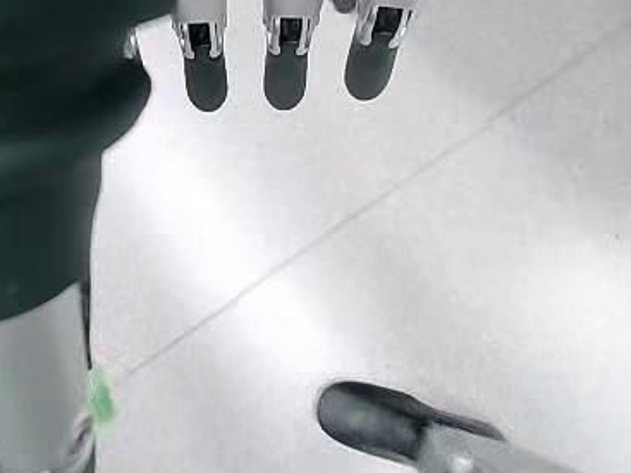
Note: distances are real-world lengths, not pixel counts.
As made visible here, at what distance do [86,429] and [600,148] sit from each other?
660 millimetres

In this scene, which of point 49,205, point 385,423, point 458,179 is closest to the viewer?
point 49,205

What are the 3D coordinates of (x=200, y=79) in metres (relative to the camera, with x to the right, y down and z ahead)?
(-0.038, -0.051, 0.174)

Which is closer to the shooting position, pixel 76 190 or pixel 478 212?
pixel 76 190

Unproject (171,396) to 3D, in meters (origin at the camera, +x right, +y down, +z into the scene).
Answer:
(-0.158, 0.177, 0.580)

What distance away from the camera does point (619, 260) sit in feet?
2.017

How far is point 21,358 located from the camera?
0.217ft

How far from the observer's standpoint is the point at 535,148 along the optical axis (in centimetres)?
64.4

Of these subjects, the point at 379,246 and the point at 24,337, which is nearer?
the point at 24,337

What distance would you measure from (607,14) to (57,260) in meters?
0.753

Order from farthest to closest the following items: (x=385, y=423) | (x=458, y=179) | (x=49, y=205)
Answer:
(x=458, y=179), (x=385, y=423), (x=49, y=205)

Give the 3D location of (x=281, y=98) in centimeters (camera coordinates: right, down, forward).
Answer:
(-1.3, -5.0, 19.9)

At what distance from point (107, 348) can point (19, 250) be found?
22.99 inches

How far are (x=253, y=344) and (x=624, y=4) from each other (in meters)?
0.563

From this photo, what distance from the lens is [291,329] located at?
598mm

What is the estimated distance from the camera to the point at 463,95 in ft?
2.164

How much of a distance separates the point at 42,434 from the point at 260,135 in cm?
59.4

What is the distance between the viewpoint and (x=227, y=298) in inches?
23.82

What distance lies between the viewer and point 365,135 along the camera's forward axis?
650mm

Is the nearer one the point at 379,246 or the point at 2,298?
the point at 2,298

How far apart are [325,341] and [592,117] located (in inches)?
14.71

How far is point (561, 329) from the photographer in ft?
1.968

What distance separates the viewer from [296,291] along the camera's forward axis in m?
0.608
